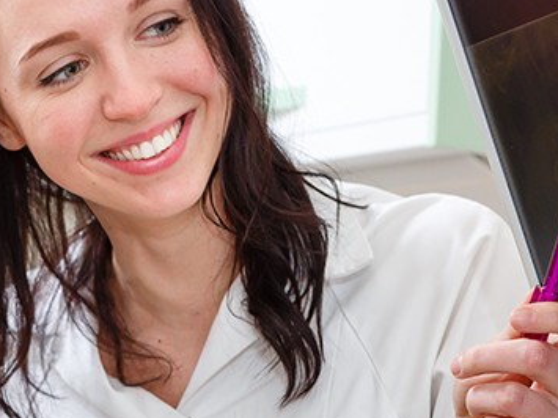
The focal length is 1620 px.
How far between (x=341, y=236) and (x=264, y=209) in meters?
0.07

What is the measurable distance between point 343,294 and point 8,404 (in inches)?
12.7

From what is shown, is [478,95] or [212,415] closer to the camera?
[478,95]

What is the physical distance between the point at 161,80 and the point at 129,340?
28cm

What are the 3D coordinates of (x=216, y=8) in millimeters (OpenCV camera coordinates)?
(-54, -171, 1393)

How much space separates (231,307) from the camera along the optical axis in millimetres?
1408

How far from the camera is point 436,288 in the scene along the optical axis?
1.39 metres

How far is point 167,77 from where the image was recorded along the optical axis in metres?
1.31

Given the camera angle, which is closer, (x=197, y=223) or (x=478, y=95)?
(x=478, y=95)

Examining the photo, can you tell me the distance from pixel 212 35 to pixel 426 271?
0.27 metres

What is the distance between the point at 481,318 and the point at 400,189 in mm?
982

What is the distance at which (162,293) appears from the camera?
144cm

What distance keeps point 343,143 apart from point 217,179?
71cm

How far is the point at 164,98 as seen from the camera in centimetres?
131

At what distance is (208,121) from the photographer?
1.34 metres

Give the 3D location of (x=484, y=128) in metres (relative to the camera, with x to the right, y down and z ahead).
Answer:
(0.13, -0.05, 1.06)

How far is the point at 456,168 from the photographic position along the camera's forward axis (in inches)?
86.4

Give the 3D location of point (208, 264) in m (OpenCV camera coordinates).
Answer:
(-0.06, 0.05, 1.44)

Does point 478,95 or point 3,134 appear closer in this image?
point 478,95

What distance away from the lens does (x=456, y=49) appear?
1045 mm

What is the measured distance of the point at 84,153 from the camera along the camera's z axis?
1308 millimetres
